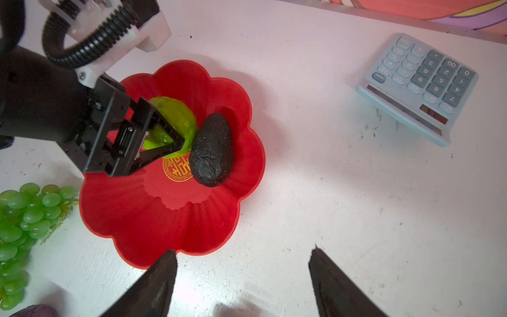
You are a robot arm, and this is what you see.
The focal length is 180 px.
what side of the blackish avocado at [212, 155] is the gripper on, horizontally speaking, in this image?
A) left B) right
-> B)
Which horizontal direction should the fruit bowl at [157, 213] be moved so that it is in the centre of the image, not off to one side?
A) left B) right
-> B)
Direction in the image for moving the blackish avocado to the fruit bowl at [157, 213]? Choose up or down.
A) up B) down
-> B)
